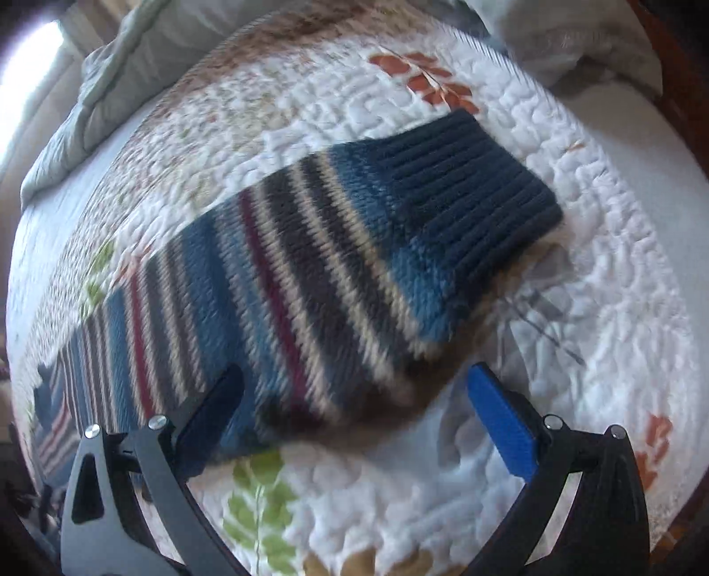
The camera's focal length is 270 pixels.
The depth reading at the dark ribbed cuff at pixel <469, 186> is 12.2 centimetres.
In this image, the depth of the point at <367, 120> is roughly 16.1 centimetres.
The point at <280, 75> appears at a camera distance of 19.4 centimetres.
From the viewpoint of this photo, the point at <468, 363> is 11.6 centimetres away.
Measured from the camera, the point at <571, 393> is 10.1 centimetres away.
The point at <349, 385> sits 10.2 centimetres from the camera.
